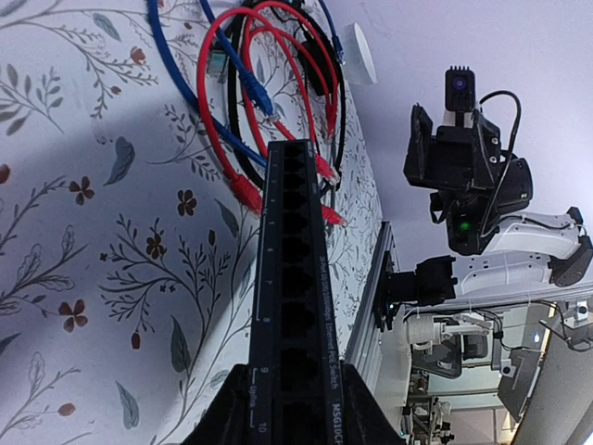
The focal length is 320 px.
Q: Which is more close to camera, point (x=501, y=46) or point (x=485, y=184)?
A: point (x=485, y=184)
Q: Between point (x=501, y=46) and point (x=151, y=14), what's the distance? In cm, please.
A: 68.7
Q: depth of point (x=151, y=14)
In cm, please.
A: 15.7
